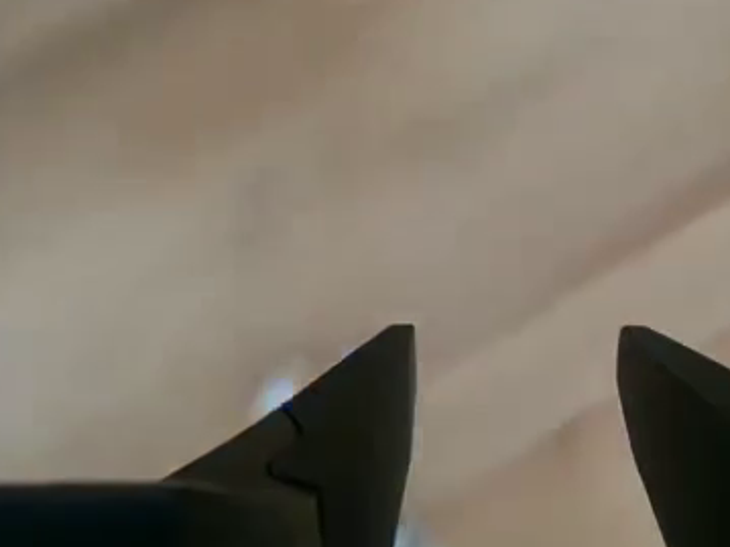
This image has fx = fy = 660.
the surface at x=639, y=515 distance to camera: 10.2 inches.
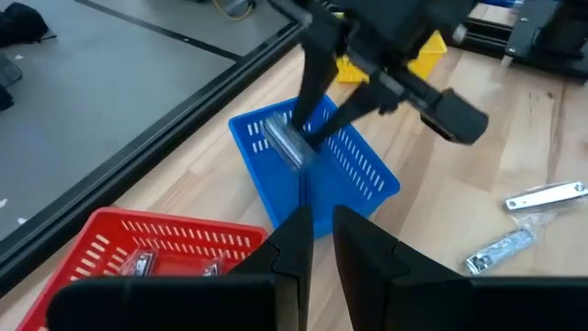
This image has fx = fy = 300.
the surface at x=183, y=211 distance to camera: 12.3 inches.
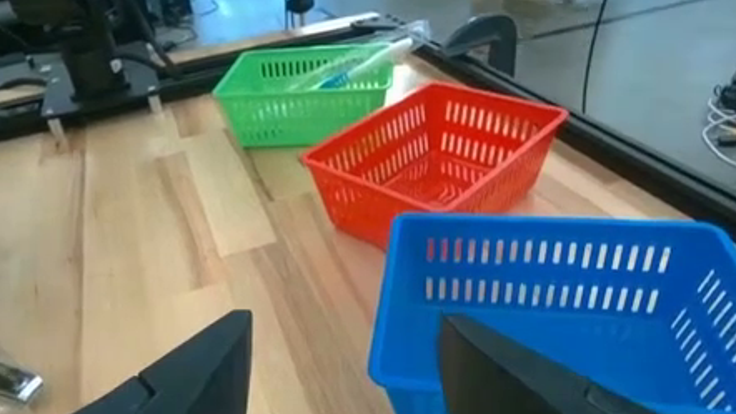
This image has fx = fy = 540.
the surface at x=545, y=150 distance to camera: 15.4 inches.
